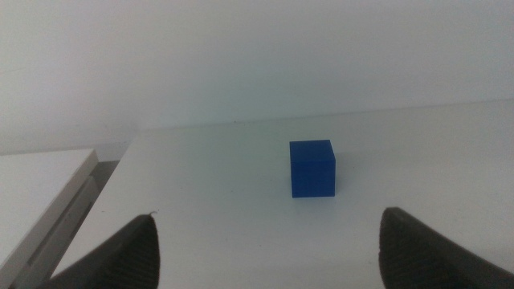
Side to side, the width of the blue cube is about 0.05 meters.
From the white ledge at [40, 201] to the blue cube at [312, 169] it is 0.35 meters.
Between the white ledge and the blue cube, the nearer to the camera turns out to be the blue cube.
